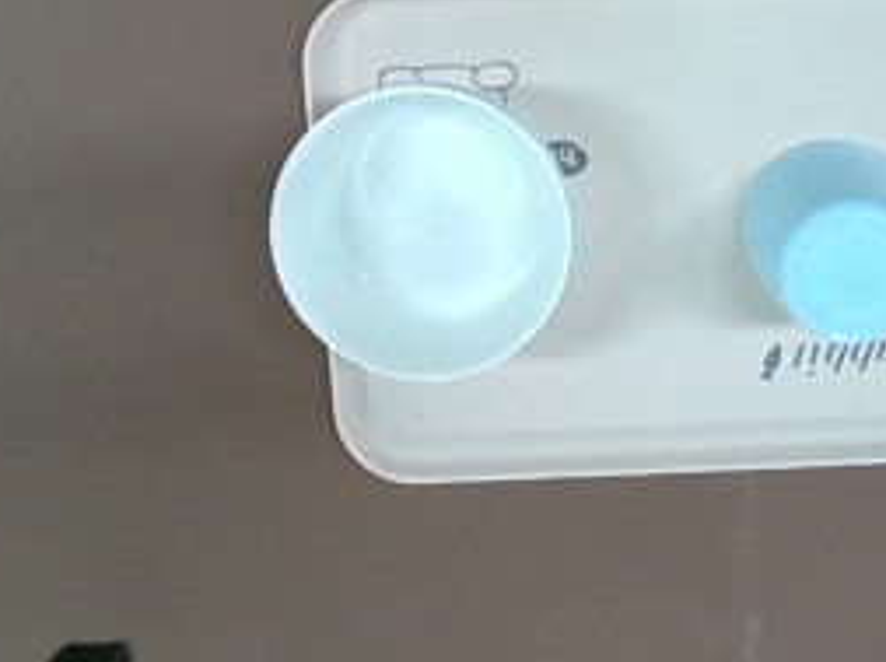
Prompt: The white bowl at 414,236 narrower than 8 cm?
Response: Nope

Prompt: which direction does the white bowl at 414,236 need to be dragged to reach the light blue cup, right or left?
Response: right

